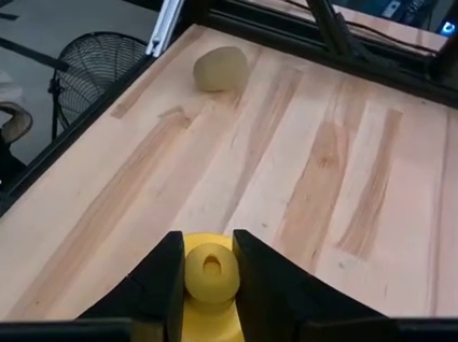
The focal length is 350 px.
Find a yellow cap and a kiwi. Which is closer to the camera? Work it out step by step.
Yellow cap: at (209, 272), depth ≈ 9.6 cm
Kiwi: at (220, 66), depth ≈ 41.8 cm
Compare the depths: 9.6 < 41.8
Closer: yellow cap
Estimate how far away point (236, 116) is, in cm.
41.8
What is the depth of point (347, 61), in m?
0.475
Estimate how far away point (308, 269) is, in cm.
30.7
